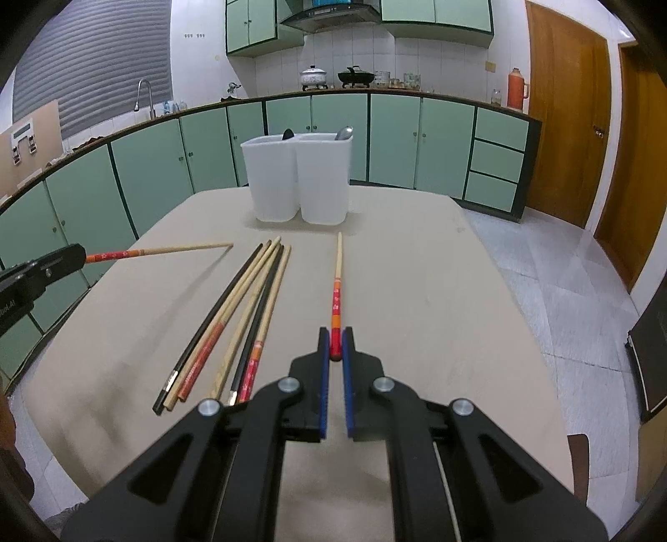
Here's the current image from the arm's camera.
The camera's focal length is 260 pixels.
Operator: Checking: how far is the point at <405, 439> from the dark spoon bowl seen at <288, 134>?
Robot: Roughly 39.1 cm
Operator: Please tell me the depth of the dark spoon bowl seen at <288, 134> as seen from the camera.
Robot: Roughly 33.9 cm
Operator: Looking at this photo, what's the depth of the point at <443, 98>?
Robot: Roughly 126.7 cm
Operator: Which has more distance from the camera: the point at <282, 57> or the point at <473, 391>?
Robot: The point at <282, 57>
